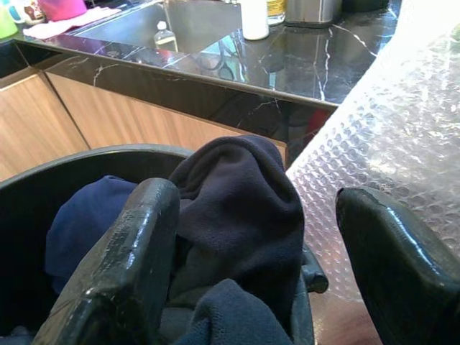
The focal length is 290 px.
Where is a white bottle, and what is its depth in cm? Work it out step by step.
Position in the image: (253, 18)
Edge pixels: (242, 20), (267, 18)
Apparent size = √((267 - 242)² + (20 - 18)²) = 25 px
Physical size ≈ 5.5 cm
Depth = focal length × physical size / apparent size = 290 × 5.5 / 25 = 63.8 cm
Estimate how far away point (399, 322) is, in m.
0.069
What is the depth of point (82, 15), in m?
0.996
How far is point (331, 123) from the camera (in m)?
0.238
